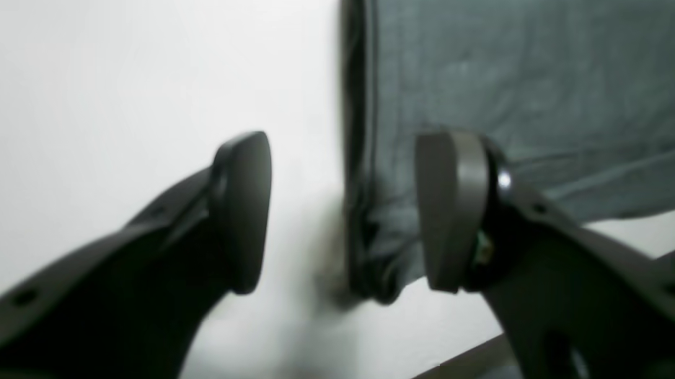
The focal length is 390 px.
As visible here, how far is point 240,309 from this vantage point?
6.81 inches

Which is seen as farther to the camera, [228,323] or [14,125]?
[228,323]

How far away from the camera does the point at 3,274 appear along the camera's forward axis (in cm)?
13.1

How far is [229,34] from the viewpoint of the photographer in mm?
129

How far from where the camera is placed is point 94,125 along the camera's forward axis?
0.125m

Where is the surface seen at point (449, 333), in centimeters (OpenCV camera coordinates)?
(6.4, 8.2, 22.6)

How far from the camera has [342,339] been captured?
199 millimetres

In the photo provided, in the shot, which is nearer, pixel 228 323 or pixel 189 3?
pixel 189 3

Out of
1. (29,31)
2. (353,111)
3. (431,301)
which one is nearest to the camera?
(29,31)

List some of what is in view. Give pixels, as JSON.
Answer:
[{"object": "T-shirt", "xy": [534, 70]}]

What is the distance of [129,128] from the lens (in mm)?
129

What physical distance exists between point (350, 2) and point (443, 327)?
17.6 centimetres

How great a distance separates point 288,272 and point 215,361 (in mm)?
50

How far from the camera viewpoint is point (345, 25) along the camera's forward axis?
0.473 ft

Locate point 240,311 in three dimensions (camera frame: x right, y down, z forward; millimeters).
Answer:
(-41, 52, 174)

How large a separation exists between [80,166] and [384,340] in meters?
0.160

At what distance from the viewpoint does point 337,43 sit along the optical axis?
0.476 feet

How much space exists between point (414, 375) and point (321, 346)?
69 millimetres
